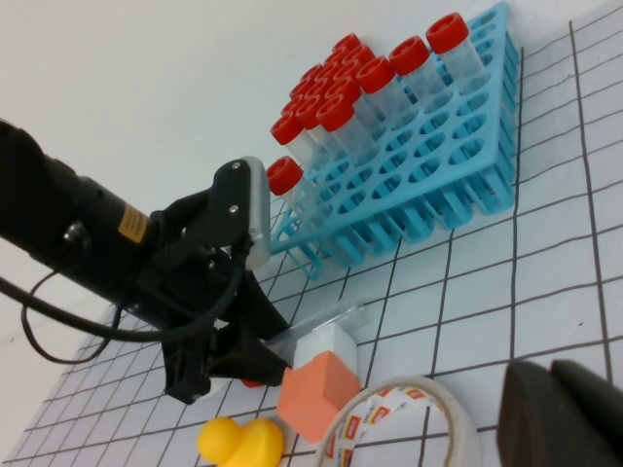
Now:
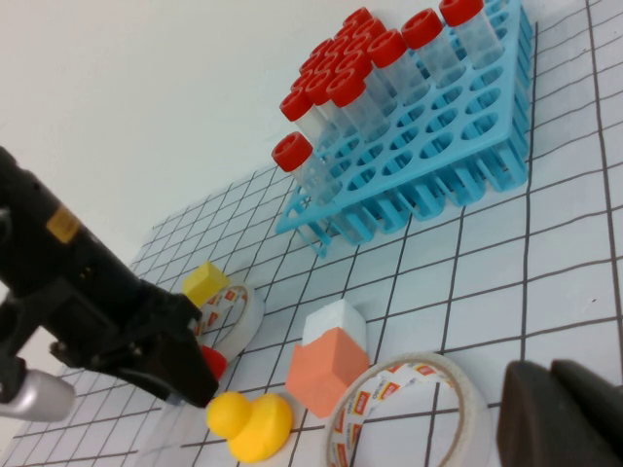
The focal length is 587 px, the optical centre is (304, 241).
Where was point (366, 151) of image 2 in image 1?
[356, 174]
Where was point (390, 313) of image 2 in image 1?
[381, 336]
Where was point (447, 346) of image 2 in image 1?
[437, 370]
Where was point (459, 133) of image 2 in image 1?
[447, 158]
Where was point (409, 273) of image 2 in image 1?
[399, 296]
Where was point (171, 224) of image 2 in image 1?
hidden
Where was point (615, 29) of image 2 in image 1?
[599, 55]
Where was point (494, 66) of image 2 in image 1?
[480, 92]
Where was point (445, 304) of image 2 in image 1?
[434, 327]
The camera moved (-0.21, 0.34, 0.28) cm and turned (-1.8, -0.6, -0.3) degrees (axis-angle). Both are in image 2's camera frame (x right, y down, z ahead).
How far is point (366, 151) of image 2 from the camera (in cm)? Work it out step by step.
In image 1: (356, 174)
Lens distortion: small
Corrected for the turn = (356, 174) rotated by (1.8, 0.6, 0.3) degrees = (363, 155)
Disparity in y = 155 - 151 = 4 px, too small to triangulate
Depth by eye ≈ 46.5 cm
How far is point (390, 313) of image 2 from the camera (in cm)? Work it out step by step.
In image 1: (381, 336)
Lens distortion: small
Corrected for the turn = (381, 336) rotated by (1.8, 0.6, 0.3) degrees = (386, 318)
Disparity in y = 318 - 313 = 5 px, too small to triangulate
Depth by eye ≈ 39.0 cm
